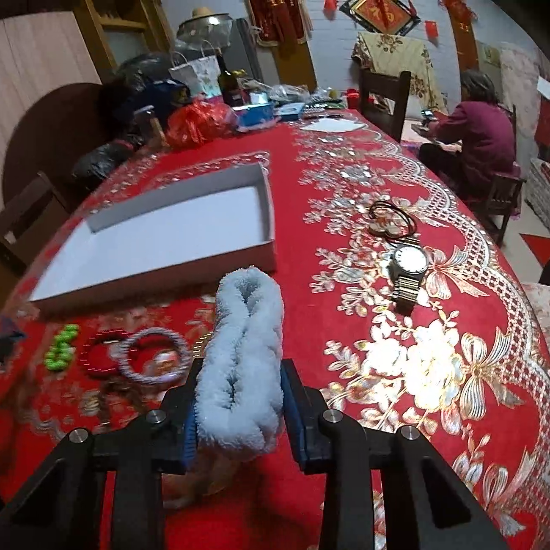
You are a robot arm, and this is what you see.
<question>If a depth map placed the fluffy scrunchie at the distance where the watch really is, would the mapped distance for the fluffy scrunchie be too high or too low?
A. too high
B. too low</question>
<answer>A</answer>
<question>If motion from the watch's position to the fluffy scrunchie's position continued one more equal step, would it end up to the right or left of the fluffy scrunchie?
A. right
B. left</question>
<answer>B</answer>
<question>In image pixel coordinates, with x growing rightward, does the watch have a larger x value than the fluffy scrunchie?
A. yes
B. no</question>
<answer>A</answer>
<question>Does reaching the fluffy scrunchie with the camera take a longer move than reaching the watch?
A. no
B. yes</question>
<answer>A</answer>
